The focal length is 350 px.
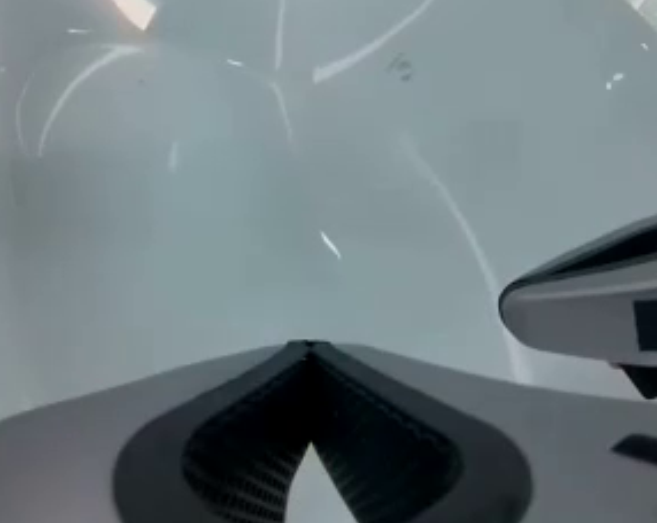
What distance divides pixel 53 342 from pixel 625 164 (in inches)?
20.23

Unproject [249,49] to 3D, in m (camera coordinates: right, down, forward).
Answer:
(-0.143, -0.380, 0.536)

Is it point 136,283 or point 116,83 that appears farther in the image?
point 116,83

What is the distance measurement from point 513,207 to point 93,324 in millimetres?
413

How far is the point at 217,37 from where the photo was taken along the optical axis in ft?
1.740

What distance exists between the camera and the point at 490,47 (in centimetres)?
29.0

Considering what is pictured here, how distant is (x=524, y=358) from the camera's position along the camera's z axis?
0.993ft

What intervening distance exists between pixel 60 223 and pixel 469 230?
17.02 inches

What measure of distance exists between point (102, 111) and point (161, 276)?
273 millimetres

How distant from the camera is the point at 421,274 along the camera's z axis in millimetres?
381

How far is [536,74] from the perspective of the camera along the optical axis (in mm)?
265

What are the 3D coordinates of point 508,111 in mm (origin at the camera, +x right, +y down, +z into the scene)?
(178, -137, 294)

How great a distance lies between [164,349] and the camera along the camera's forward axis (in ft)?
1.051

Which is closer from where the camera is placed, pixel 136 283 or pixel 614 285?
pixel 614 285

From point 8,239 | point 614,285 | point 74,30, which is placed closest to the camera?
point 614,285

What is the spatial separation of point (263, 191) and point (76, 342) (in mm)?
288

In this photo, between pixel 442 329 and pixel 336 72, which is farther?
pixel 336 72

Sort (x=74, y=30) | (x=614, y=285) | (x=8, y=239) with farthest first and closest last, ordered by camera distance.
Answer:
(x=74, y=30) → (x=8, y=239) → (x=614, y=285)

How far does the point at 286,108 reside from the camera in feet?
1.713

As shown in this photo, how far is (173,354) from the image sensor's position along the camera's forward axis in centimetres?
32.3

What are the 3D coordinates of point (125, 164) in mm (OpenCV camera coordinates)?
(-260, -116, 387)

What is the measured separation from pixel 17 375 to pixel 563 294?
1.195 feet

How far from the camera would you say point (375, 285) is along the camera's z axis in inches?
16.24
